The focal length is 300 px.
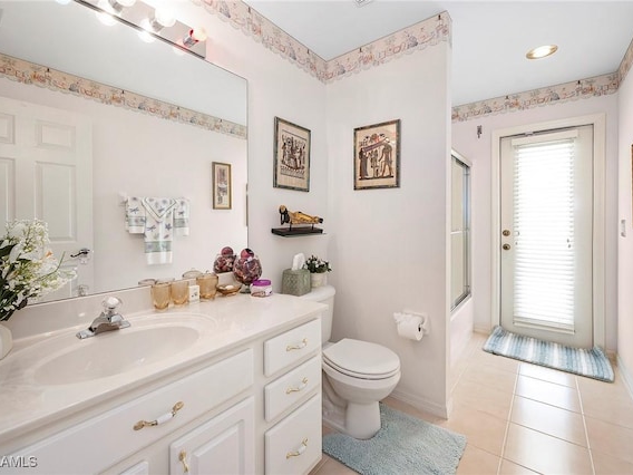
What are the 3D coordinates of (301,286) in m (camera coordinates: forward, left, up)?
(1.85, 0.09, -0.30)

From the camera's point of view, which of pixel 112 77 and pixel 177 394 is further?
pixel 112 77

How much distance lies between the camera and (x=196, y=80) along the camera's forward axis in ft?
4.89

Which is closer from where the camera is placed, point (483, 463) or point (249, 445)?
point (249, 445)

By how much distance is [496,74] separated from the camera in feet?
8.24

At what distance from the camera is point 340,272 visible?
90.0 inches

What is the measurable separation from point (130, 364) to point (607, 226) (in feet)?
11.6

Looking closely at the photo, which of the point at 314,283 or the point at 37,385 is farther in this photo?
the point at 314,283

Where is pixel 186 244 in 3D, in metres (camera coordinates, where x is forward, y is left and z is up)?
(1.44, 0.63, -0.03)

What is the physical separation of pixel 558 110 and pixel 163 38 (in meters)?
3.21

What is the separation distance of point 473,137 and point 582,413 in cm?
249

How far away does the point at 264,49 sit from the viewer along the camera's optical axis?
183cm

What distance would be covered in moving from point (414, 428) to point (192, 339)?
140cm

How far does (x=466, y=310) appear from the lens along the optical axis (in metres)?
2.87

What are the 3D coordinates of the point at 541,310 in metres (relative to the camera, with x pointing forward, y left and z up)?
(2.89, -2.18, -0.71)

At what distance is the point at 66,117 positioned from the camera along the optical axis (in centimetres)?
108

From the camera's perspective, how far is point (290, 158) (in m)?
1.99

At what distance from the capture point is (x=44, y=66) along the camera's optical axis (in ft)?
3.41

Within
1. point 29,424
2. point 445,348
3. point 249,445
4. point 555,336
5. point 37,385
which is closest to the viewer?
point 29,424

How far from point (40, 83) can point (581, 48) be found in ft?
10.4

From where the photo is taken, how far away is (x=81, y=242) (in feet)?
3.69

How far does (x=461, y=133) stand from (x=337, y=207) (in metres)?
1.90

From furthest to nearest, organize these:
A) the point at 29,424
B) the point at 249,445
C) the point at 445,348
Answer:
the point at 445,348 → the point at 249,445 → the point at 29,424
